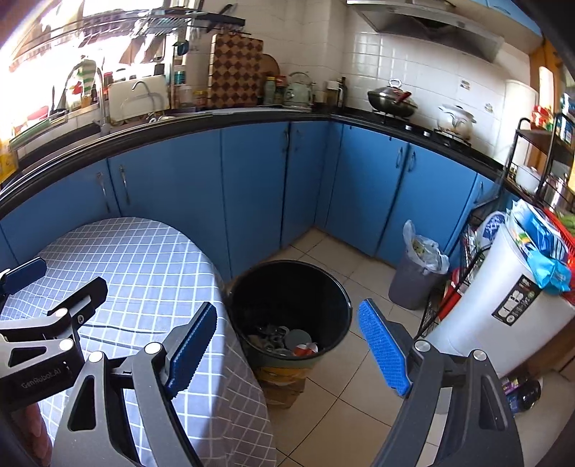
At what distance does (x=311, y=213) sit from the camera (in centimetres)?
141.4

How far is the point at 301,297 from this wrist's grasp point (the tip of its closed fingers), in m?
0.394

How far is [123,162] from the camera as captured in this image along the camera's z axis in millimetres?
433

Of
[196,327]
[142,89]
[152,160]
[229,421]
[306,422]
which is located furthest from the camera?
[142,89]

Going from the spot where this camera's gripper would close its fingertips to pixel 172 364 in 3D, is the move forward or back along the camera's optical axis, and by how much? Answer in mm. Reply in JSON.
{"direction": "back", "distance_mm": 64}

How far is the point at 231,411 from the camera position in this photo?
215mm

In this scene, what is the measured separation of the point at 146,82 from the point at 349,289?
1450 millimetres

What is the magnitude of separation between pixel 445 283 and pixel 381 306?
0.392 meters

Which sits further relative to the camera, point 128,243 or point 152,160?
point 152,160

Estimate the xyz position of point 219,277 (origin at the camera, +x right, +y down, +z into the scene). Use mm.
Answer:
(-111, 55, 345)

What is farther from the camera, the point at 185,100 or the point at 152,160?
the point at 185,100

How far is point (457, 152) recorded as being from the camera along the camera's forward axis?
2.507 ft

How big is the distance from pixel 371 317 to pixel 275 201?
0.989m

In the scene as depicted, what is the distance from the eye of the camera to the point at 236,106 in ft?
3.341

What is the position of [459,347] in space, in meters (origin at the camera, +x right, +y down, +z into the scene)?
(0.484, 0.291, 0.429)

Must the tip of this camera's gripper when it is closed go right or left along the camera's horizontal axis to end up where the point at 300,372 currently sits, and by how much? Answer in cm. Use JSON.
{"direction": "right", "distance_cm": 2.5}

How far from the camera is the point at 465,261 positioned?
25.47 inches

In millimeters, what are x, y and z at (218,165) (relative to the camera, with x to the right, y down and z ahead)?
(-236, -268, 701)

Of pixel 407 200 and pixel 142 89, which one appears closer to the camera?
pixel 142 89

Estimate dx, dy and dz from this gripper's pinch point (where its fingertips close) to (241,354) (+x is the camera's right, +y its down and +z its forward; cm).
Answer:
(-6.7, 12.3, 15.6)

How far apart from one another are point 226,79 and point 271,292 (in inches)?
41.84

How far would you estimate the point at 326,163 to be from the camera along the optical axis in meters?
1.243

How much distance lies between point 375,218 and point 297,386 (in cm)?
100.3

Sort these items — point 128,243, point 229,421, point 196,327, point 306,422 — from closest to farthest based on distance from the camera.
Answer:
point 196,327 < point 229,421 < point 128,243 < point 306,422

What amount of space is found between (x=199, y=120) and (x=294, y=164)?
55.1 cm

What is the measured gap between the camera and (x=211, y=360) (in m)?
0.218

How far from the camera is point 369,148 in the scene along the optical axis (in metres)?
1.024
